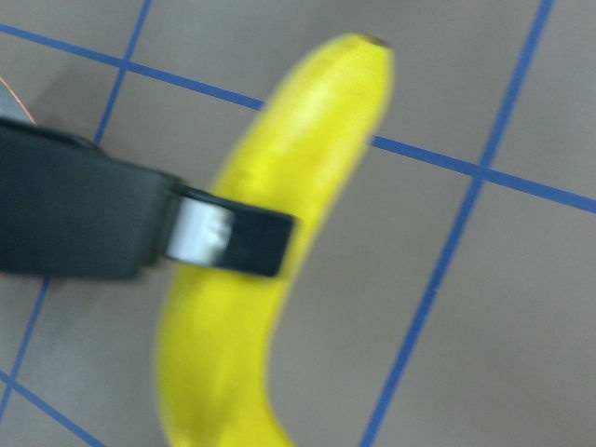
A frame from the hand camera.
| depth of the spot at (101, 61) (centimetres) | 50 |
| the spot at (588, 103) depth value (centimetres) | 33 |
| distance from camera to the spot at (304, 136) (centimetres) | 15 |
